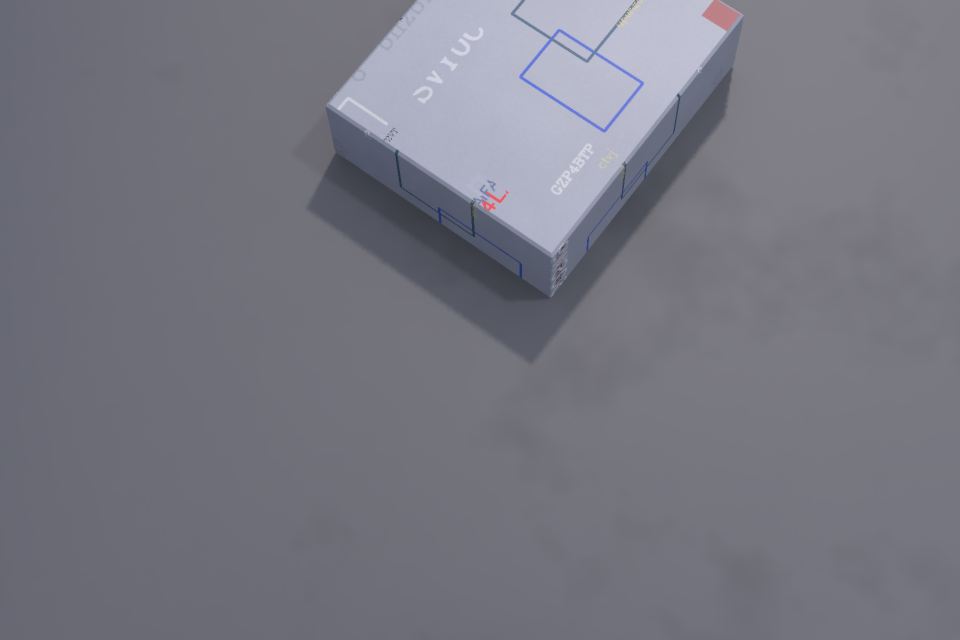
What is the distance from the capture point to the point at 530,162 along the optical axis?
472 millimetres

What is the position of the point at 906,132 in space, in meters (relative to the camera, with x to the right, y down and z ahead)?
(0.116, -0.051, 0.504)

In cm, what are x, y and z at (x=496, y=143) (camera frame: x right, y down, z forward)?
(0.4, -4.5, 47.5)

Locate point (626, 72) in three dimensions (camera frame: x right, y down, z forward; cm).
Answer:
(3.8, -6.4, 48.1)

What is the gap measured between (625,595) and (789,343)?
0.08 m

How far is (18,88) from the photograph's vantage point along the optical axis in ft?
1.69

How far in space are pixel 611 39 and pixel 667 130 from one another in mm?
28

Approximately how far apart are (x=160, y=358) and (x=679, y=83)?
0.15 metres

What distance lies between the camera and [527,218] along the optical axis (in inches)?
18.38

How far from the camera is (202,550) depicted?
1.531 feet

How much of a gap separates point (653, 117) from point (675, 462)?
0.09 meters

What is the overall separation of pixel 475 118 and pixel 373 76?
2.9cm

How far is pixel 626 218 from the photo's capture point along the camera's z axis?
49.7 centimetres

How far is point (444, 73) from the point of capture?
18.98 inches

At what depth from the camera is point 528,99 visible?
1.571ft

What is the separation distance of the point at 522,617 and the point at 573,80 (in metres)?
0.14

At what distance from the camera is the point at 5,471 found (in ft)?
1.56

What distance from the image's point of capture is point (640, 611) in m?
0.46
